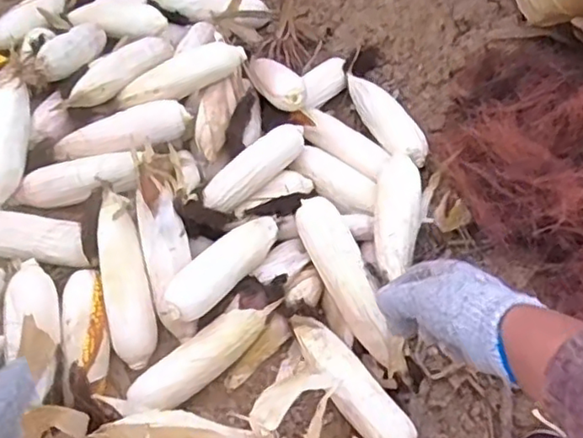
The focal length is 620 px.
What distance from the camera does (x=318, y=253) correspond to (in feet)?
2.648

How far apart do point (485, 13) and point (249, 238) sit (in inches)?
21.73

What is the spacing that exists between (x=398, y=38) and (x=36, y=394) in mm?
773

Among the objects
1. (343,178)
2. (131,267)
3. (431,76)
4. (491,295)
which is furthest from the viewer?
(431,76)

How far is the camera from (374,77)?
40.35 inches

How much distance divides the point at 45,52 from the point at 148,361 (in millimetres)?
476

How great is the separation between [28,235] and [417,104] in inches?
24.07

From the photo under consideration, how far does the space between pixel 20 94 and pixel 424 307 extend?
2.198 ft

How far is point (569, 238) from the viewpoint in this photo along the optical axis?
2.410 feet

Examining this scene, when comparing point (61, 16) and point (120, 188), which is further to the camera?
point (61, 16)

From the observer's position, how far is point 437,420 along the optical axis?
75.7 cm

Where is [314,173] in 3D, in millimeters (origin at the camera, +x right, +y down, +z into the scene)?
(35, -68, 921)

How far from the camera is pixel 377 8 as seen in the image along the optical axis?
1078 mm

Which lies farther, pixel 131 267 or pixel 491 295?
pixel 131 267

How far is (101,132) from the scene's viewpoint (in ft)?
2.928

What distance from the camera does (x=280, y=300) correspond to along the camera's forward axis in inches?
31.15

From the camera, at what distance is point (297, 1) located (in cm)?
115.3

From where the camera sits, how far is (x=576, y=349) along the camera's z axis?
15.35 inches

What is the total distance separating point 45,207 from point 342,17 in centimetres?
60.6

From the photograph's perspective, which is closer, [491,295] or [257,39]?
[491,295]

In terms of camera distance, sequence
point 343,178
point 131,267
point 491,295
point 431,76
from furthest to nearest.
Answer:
point 431,76, point 343,178, point 131,267, point 491,295

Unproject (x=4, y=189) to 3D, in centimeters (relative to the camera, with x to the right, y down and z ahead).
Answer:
(-39.5, -4.0, 85.0)

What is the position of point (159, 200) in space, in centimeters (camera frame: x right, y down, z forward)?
(-16.6, -2.3, 77.9)
